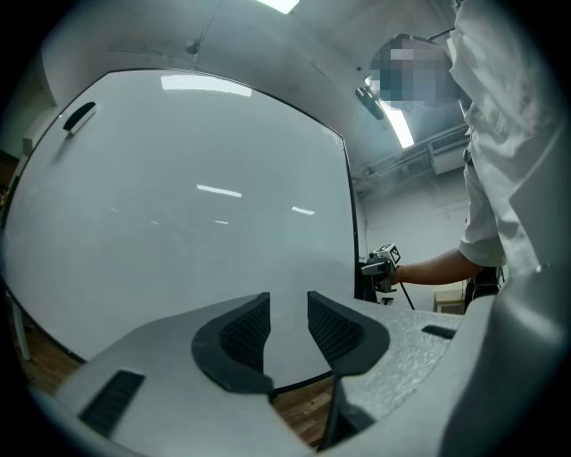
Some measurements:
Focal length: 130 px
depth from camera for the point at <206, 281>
20.3 cm
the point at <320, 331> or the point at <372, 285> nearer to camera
The point at <320, 331>
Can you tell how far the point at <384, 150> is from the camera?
208.2 cm
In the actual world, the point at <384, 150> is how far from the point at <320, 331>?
314.1 cm
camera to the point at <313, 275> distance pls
30.9 cm
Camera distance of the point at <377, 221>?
280.4 cm
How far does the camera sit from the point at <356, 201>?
303.9 cm
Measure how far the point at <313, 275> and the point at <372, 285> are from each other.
25.8 cm
